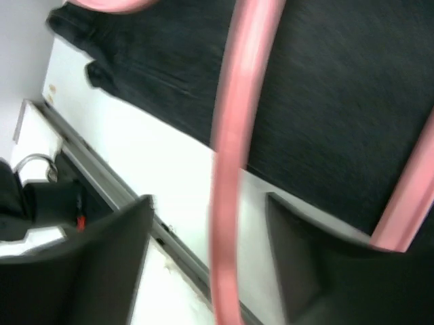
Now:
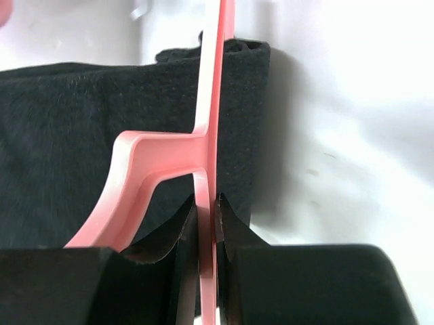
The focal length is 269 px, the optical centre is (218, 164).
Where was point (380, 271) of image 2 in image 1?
on the gripper
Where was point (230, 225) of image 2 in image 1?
on the gripper
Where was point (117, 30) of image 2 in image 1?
out of view
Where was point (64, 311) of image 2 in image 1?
on the gripper
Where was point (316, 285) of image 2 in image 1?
on the gripper
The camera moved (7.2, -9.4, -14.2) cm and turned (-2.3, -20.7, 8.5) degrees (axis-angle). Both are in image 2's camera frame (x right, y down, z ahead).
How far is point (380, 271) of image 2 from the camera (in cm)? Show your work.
Match in image 1: it moves with the camera, so can't triangulate
Depth ≈ 3.3 cm
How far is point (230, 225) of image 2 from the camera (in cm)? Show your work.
Match in image 1: it moves with the camera, so can't triangulate
Depth ≈ 9.5 cm
